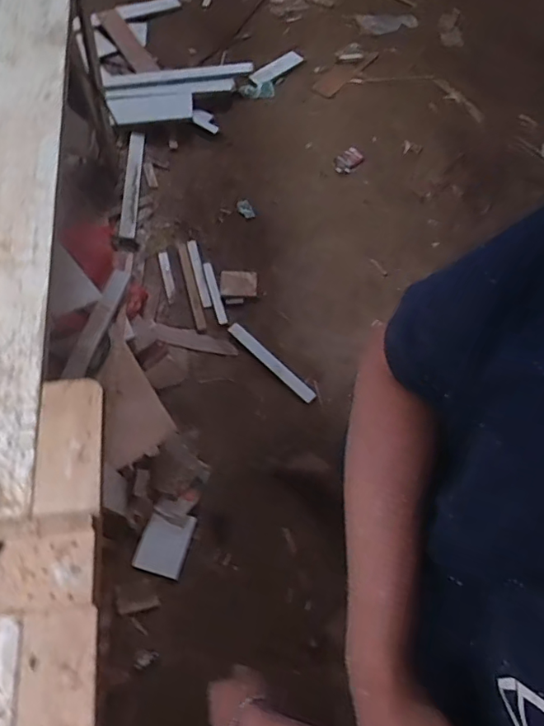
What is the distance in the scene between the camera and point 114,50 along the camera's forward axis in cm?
228.3

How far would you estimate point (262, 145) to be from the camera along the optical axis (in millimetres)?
2142

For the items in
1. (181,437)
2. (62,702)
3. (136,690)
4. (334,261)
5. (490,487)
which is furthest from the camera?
(334,261)

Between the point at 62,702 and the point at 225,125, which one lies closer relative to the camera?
the point at 62,702

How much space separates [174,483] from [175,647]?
424mm

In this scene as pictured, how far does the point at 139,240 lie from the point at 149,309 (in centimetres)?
28.7

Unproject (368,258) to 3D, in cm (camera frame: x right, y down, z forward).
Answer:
(34.3, -36.9, 181.1)

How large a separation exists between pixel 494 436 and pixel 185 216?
5.953 feet

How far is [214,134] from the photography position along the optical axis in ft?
6.910

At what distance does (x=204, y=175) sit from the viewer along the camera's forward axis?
6.593 feet

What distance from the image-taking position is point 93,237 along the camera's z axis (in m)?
1.630

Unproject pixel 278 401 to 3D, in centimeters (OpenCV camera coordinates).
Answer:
(1.9, 12.0, 159.7)

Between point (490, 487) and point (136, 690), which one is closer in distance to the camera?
point (490, 487)

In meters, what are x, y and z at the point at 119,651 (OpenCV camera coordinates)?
(-0.389, 0.734, 1.301)

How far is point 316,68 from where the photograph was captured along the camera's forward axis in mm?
2307

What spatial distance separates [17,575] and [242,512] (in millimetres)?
921

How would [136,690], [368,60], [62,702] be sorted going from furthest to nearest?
[368,60]
[136,690]
[62,702]

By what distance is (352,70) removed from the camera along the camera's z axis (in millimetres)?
2298

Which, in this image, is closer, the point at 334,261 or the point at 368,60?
the point at 334,261

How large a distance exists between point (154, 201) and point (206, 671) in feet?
5.068

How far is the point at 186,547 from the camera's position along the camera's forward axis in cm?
143.8

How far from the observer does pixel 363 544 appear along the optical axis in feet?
1.230

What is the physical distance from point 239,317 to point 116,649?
3.316ft
